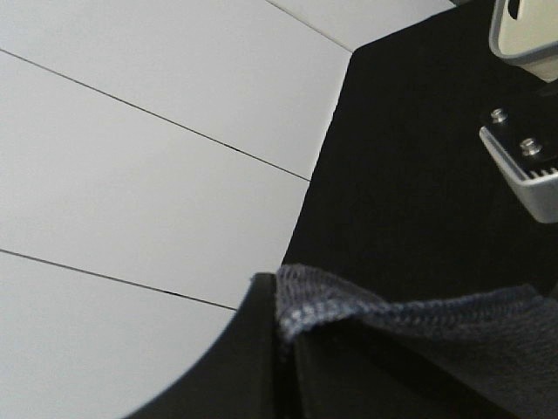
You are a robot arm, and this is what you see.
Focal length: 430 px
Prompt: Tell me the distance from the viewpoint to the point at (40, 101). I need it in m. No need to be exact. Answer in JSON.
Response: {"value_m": 0.99}

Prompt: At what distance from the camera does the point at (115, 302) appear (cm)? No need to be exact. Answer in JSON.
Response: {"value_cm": 110}

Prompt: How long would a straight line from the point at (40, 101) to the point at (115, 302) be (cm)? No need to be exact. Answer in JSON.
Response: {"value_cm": 51}

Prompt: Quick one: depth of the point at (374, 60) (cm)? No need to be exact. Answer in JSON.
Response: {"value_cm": 116}

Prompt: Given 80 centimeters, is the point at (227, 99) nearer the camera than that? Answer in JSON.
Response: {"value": false}

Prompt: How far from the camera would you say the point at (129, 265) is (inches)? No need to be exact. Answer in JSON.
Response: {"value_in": 43}

